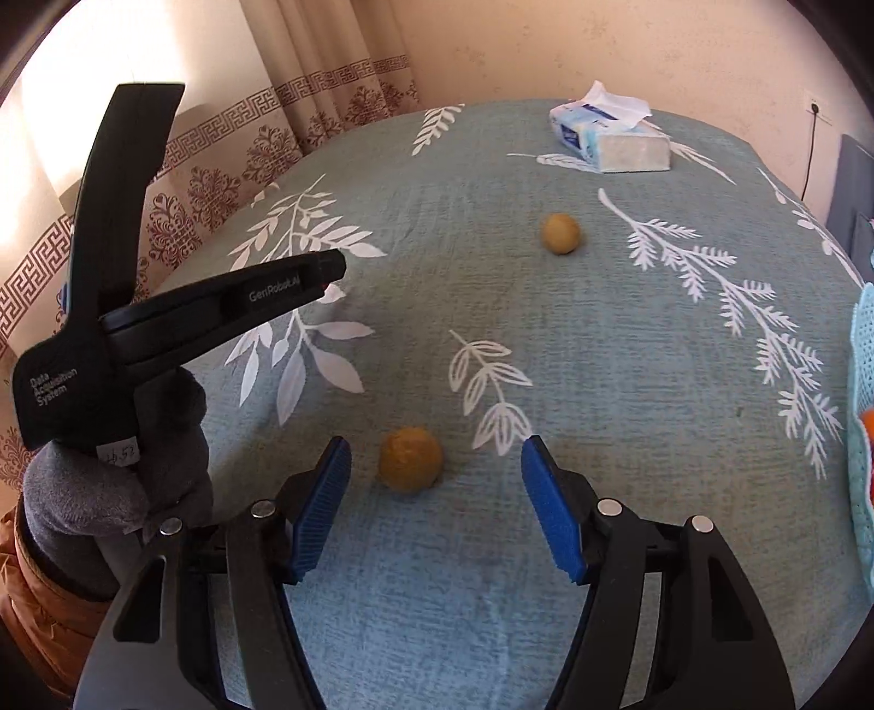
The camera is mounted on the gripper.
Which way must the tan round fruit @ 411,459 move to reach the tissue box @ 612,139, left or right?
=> Right.
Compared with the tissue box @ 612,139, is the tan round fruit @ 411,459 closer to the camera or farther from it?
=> Closer.
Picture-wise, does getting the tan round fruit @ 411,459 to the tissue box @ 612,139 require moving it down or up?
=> Up.
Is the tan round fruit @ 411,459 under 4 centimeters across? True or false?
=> True.
